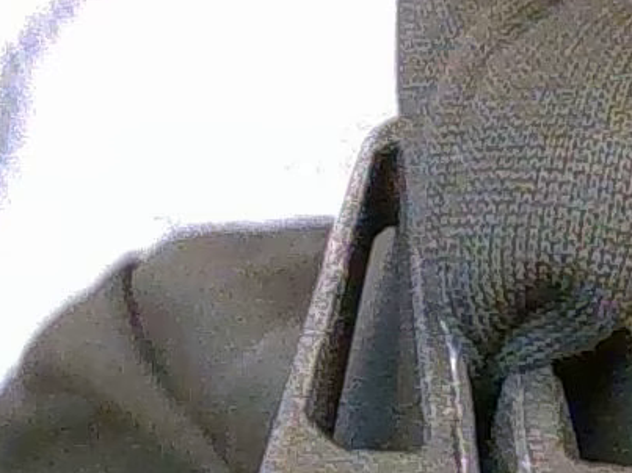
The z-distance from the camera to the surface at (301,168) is 26.4 cm.
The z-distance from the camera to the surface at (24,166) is 26.4 cm.
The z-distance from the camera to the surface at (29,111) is 27.3 cm.
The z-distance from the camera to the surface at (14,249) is 25.2 cm.
